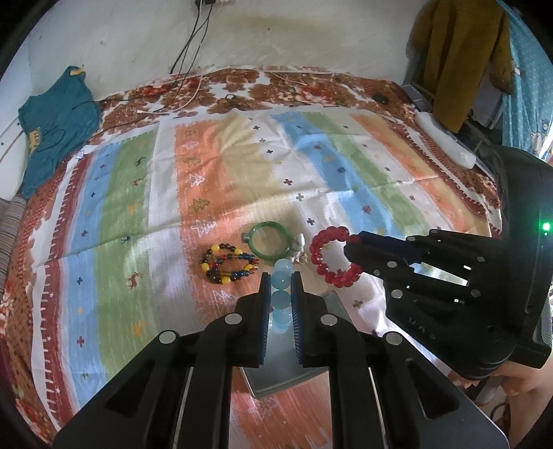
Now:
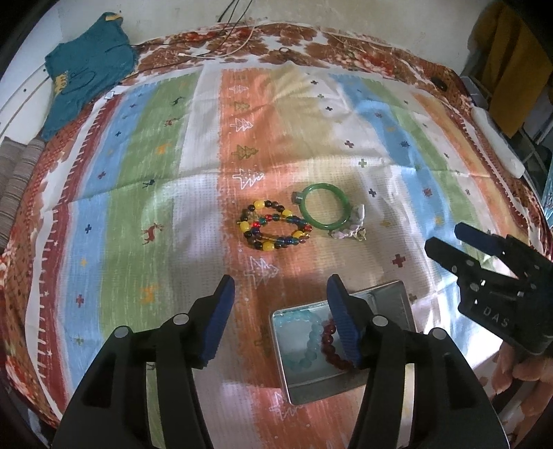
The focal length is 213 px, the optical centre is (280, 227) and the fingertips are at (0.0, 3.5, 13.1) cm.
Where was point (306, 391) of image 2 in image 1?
[273, 393]
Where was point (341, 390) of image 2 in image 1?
[307, 389]
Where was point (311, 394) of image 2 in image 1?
[280, 395]
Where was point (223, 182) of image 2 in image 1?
[185, 233]
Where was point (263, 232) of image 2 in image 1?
[220, 269]
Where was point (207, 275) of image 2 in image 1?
[181, 309]
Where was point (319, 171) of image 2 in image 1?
[262, 211]
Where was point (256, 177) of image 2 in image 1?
[210, 225]
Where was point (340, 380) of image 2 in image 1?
[302, 381]
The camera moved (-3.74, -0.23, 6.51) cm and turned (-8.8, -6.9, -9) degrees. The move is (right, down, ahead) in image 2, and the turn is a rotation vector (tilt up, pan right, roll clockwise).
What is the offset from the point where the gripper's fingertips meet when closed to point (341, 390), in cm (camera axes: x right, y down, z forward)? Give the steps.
Same point in image 1: (307, 389)
Lens distortion: too large to triangulate
Depth ≈ 13.7 cm
Right of the camera ≈ 5.3 cm
Down from the camera ≈ 14.0 cm
From the fingertips = (right, down, depth) - fingertips = (5.3, 14.0, 13.7) - (0.0, 3.5, 13.1) = (5.3, 10.5, 0.6) cm
Between the fingers? no
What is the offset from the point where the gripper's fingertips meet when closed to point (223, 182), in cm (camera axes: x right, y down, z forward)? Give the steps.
Same point in image 1: (185, 233)
Lens distortion: small
Without the rotation = (185, 233) rotated by (8.8, 6.9, 9) degrees = (216, 188)
Shift in x = 216 - 223 = -7 px, too small to triangulate
Depth ≈ 28.1 cm
Right of the camera ≈ -7.8 cm
Down from the camera ≈ -6.2 cm
From the fingertips = (right, down, depth) - fingertips = (-7.8, -6.2, 28.1) - (0.0, 3.5, 13.1) = (-7.8, -9.7, 15.0) cm
Between the fingers? no
